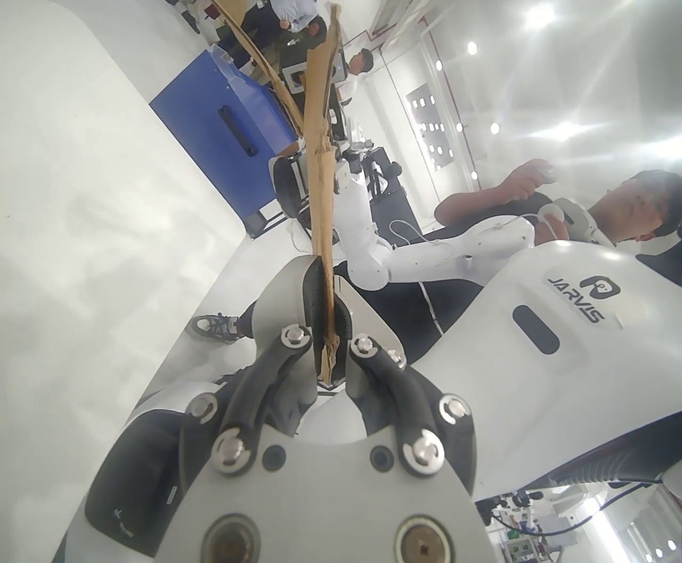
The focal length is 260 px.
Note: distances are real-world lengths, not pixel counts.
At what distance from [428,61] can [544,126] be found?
10.081 feet

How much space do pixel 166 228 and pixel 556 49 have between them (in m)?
5.834

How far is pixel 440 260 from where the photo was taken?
22.04 inches

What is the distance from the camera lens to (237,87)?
709 millimetres

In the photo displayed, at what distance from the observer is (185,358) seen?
1.112m

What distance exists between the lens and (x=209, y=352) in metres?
1.233

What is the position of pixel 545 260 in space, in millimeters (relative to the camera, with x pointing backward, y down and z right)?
(-319, -27, 279)

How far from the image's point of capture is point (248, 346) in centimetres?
148.0

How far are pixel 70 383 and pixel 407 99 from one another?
289.22 inches

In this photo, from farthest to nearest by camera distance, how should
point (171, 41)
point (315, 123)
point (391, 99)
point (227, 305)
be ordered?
point (391, 99)
point (171, 41)
point (227, 305)
point (315, 123)

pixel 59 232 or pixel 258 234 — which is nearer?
pixel 59 232

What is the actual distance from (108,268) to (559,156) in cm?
602.7

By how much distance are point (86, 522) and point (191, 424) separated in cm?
68.4

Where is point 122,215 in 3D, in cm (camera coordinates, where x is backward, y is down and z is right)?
(-37.5, -10.0, -31.8)

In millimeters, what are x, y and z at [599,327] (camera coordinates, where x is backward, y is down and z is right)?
(-232, 45, 262)

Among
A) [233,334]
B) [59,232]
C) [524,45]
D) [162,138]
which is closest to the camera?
[59,232]

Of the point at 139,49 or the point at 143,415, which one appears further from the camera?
the point at 139,49

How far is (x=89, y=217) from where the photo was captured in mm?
328

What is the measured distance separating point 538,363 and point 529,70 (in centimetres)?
597.0

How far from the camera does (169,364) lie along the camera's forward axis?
3.386 feet

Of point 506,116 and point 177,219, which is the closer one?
point 177,219

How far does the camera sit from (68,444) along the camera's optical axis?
0.210m

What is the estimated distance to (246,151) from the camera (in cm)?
71.0
